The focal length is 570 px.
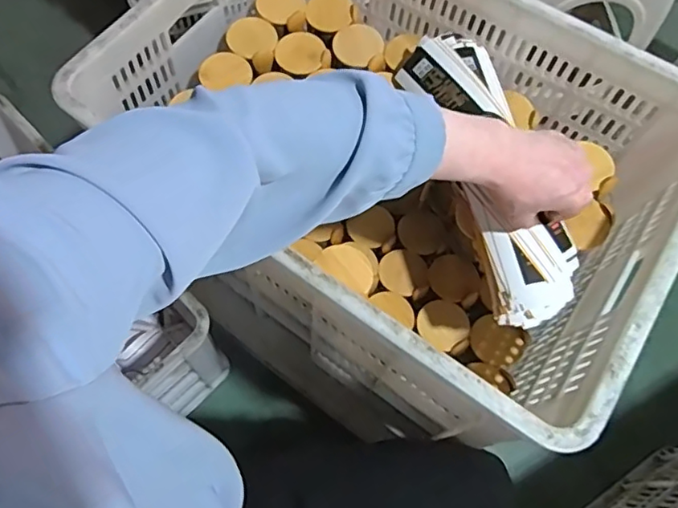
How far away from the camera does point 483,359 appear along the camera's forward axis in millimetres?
726

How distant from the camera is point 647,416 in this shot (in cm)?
119.7

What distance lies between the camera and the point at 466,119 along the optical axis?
472 millimetres

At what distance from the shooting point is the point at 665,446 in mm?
1153

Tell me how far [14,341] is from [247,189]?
148mm

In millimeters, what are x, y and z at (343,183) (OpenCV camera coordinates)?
(1, -50, 394)

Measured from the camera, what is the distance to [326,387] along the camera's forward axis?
1.045 metres

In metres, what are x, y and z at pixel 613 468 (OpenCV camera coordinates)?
(0.514, 0.404, 1.137)

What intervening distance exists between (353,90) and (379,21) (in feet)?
1.442

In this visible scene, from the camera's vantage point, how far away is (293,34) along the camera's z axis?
0.736 metres

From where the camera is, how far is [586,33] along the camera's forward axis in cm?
62.6

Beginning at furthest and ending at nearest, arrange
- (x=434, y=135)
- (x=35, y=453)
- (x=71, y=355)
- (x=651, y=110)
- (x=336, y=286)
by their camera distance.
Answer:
(x=651, y=110) → (x=336, y=286) → (x=434, y=135) → (x=71, y=355) → (x=35, y=453)

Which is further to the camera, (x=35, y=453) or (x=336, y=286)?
(x=336, y=286)

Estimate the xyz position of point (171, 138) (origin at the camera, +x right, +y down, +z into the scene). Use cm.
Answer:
(-8.9, -6.1, 29.3)

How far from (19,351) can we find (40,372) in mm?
15

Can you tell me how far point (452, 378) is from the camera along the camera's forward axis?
48.8cm

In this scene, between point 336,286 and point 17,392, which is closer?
point 17,392

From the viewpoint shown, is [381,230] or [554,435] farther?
[381,230]

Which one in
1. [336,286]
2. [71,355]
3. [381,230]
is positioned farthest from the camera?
[381,230]

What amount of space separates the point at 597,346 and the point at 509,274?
0.103 m

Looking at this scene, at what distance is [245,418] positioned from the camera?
112.4cm

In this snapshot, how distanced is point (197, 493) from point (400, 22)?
62.7cm

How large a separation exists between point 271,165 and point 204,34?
0.473 meters
